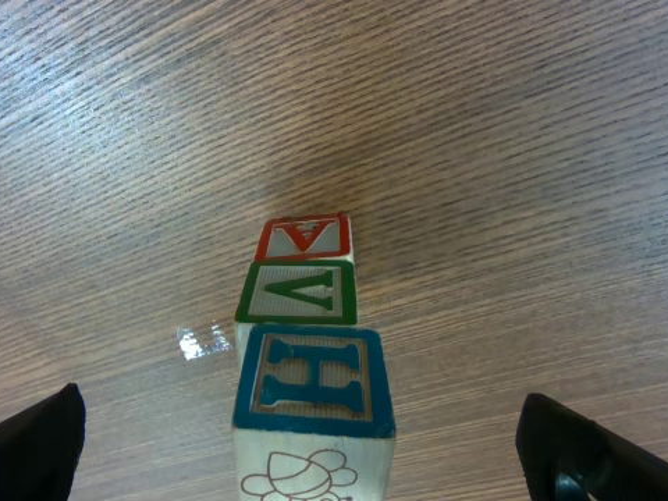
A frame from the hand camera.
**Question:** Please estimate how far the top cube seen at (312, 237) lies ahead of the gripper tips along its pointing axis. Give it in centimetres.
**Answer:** 5.9 centimetres

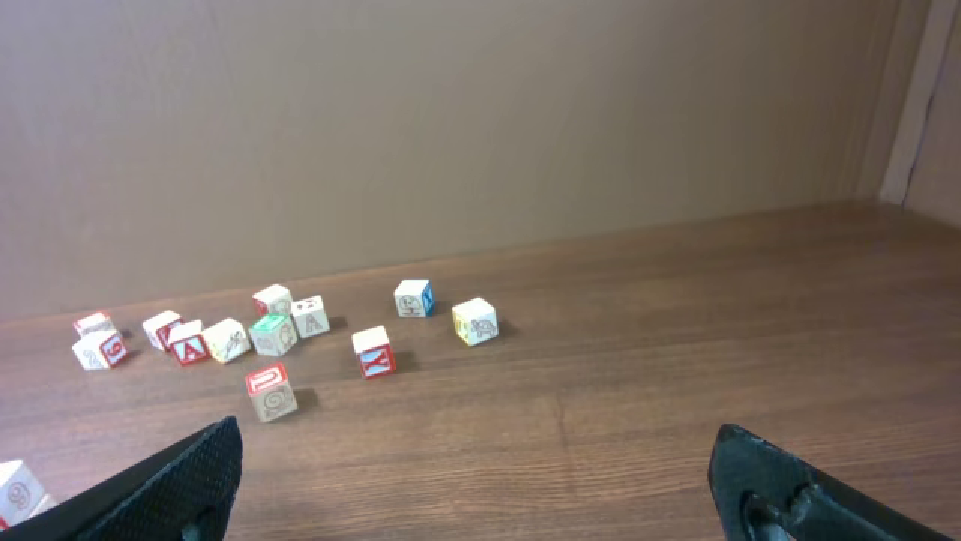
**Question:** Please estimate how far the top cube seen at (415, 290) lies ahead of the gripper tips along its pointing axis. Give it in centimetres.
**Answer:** 37.9 centimetres

